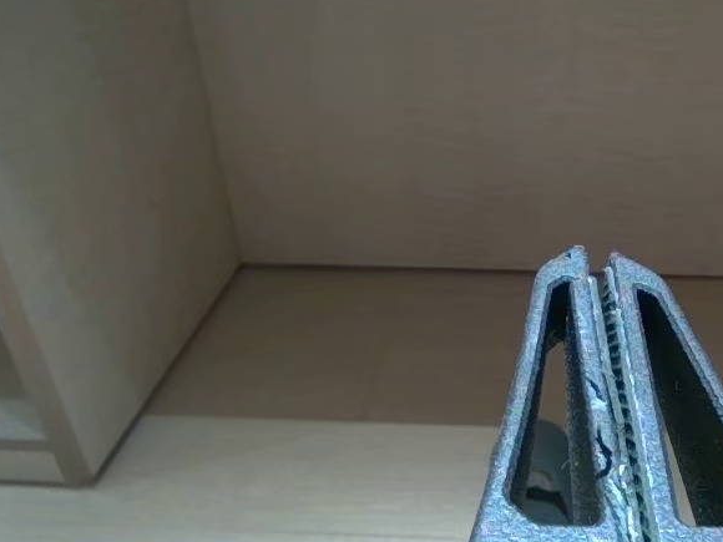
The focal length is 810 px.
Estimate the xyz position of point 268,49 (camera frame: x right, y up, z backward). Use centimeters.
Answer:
(-13.1, 33.1, -126.8)

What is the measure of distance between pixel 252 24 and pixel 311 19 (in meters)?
0.088

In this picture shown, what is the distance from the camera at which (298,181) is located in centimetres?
137.5

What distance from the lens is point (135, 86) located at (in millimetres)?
1138

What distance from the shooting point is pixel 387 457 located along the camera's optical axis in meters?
1.045

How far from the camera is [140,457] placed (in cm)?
111.0

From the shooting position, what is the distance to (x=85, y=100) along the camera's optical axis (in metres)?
1.038

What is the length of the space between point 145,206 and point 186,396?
0.888ft

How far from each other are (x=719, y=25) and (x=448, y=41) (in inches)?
15.54

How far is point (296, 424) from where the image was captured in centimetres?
112.1

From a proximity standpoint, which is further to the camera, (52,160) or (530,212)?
(530,212)

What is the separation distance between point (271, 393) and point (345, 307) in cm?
21.8

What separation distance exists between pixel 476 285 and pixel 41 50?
699 mm

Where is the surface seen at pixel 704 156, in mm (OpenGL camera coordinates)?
(531, 182, -1181)

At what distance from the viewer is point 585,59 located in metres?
1.156

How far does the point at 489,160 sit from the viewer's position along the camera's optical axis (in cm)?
127.5

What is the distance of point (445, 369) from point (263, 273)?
0.421 meters

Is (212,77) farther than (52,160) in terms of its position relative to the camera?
Yes

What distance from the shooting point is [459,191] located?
51.71 inches

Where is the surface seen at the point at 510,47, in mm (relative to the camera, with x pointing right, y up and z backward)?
(219, 329, -1176)
